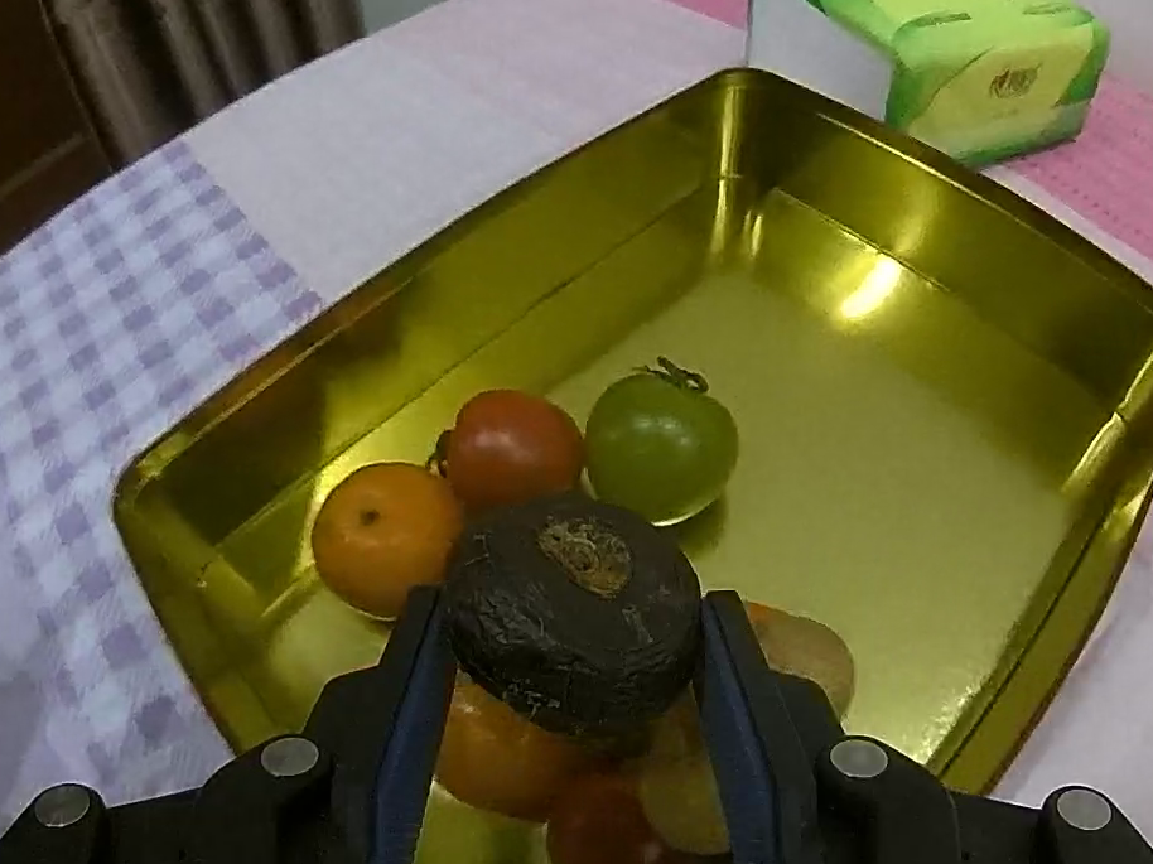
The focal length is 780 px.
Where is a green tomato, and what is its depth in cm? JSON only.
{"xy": [661, 438], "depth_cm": 17.7}
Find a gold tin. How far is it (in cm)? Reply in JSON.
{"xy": [955, 392], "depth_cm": 21.2}
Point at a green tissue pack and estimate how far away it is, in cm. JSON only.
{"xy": [948, 46], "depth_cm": 22.7}
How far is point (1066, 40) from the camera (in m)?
0.238
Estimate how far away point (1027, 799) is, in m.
0.145
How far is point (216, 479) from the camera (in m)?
0.184
